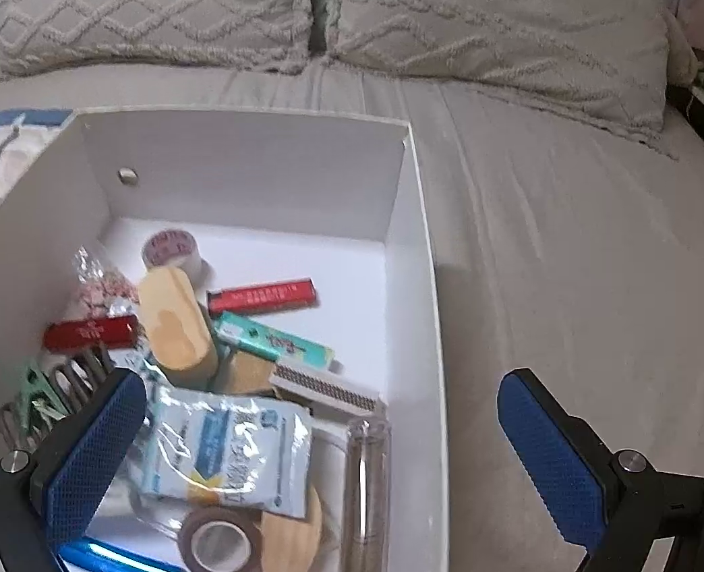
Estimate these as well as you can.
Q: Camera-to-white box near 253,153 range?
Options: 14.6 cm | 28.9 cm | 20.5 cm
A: 28.9 cm
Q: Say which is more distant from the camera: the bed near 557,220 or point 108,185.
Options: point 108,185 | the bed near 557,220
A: the bed near 557,220
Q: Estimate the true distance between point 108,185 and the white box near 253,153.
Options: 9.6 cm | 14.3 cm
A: 14.3 cm
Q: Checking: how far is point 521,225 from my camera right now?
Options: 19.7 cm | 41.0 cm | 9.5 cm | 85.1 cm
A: 41.0 cm
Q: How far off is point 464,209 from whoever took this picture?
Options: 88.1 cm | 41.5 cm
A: 41.5 cm
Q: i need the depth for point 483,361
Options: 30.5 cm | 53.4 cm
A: 30.5 cm
